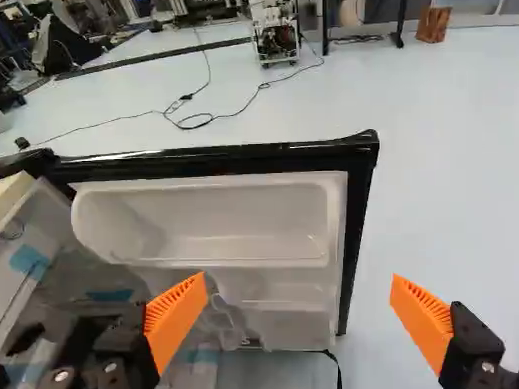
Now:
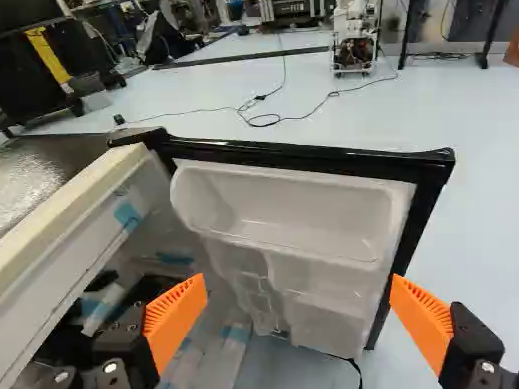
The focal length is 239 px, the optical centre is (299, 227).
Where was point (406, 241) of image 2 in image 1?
[350, 230]
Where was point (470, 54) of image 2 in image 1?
[386, 34]
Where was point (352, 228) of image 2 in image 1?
[295, 226]
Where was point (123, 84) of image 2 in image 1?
[22, 102]
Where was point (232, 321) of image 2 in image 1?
[196, 344]
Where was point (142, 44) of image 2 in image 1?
[38, 53]
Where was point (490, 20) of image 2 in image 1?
out of view
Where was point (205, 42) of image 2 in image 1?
[113, 43]
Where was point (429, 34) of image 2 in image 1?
[346, 18]
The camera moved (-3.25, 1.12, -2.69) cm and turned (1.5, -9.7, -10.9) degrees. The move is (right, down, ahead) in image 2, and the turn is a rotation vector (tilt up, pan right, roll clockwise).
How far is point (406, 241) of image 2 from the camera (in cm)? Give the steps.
In image 1: (350, 230)
Lens distortion: small
With the camera's turn undone = (350, 230) rotated by (-1.5, 9.7, 10.9) degrees = (392, 251)
Parallax in x = 392 - 406 = -14 px
Pixels from centre = 392 - 299 = 93 px
Depth = (focal length × move right - pixels from centre × move ahead) / parallax = (239 × (-3.25) - 93 × (-2.69)) / (-14) = (-776.75 - (-250.17)) / (-14) = -526.58 / (-14) = 37.6 cm
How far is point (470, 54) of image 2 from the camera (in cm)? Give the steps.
In image 1: (386, 34)
Lens distortion: small
With the camera's turn undone = (386, 34) rotated by (-1.5, 9.7, 10.9) degrees = (471, 52)
Parallax in y = 52 - 54 = -2 px, too small to triangulate
Estimated depth ≈ 292.2 cm
